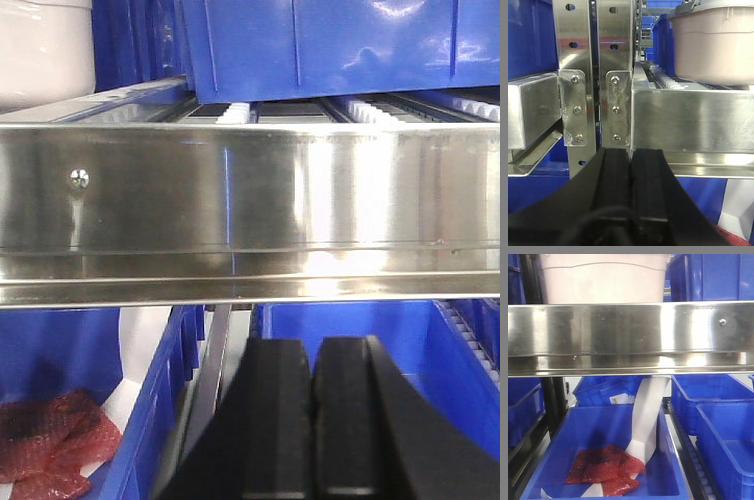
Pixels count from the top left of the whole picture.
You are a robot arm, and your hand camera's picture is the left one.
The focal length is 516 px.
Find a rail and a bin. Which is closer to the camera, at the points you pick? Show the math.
Rail: pixel (306, 208), depth ≈ 26.2 cm
Bin: pixel (31, 51), depth ≈ 49.4 cm
Comparison: 26.2 < 49.4
Closer to the camera: rail
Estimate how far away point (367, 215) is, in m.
0.266
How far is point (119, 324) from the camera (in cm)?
83.7
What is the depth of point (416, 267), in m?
0.284
